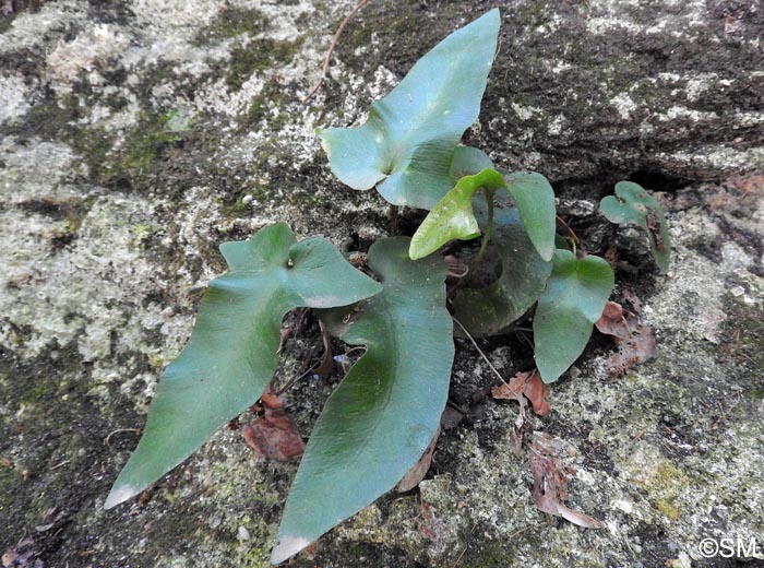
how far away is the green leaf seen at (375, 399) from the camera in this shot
0.188 metres
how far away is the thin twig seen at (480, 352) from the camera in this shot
0.232 metres
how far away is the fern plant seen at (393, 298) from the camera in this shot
0.212 metres
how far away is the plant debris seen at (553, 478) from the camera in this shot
0.207 metres
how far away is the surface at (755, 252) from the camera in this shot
0.260 metres
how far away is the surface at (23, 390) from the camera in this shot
0.234 metres
